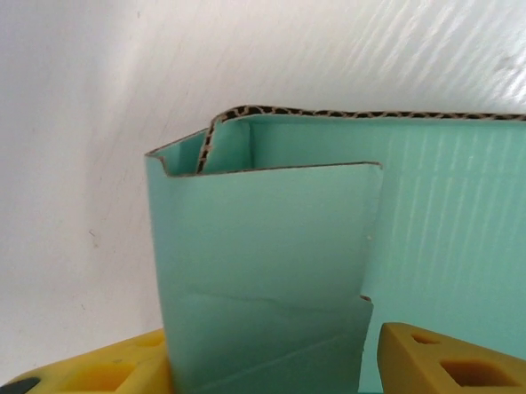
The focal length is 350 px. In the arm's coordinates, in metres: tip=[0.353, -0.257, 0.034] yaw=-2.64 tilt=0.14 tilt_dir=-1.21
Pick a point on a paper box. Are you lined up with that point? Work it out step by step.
Paper box: pixel (266, 258)
Going straight down, the gripper lands at: (288, 342)
Error right in the image ≈ -0.004 m
Error up in the image ≈ 0.034 m
Image right, in the arm's axes = (cos(yaw), sin(yaw)) = (cos(-2.64), sin(-2.64)) = (-0.877, -0.481)
Image up, in the arm's axes = (-sin(yaw), cos(yaw)) = (0.481, -0.877)
Move = error right · image right + error up · image up = -0.004 · (-0.877, -0.481) + 0.034 · (0.481, -0.877) = (0.020, -0.028) m
Target = tip + move = (0.353, -0.257) + (0.020, -0.028) = (0.373, -0.285) m
Length of the move = √(0.020² + (-0.028)²) = 0.034 m
Lined up (within 0.02 m)? 0.034 ≥ 0.02, so no
